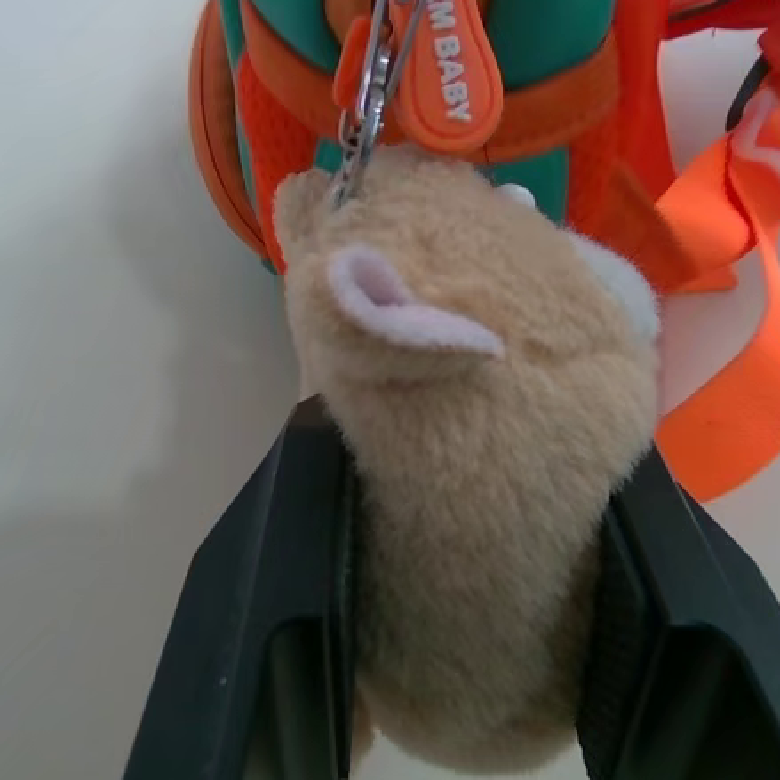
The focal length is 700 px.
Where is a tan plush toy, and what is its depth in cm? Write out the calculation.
Position in the image: (477, 468)
Opposite edges: (360, 474), (653, 426)
Size in the image = √((653 - 360)² + (474 - 426)²) = 297 px
True size ≈ 2.9 cm
Depth = focal length · true size / size in the image = 700 · 2.9 / 297 = 6.8 cm
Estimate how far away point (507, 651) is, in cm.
6.7
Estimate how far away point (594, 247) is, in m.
0.077
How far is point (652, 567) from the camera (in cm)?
5.9
